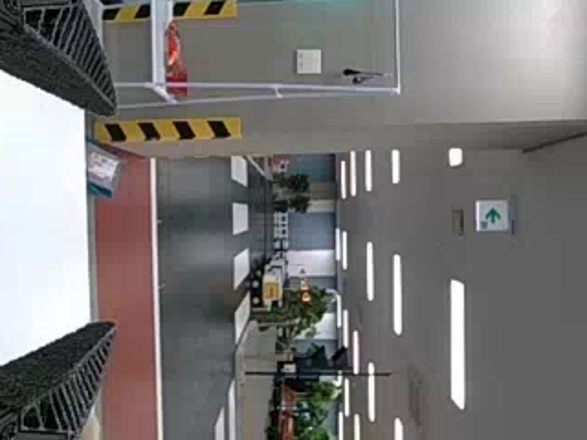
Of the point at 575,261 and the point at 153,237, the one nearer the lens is the point at 575,261.
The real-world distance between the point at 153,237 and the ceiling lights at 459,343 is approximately 3.12 m.
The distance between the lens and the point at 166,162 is 3.35 m.
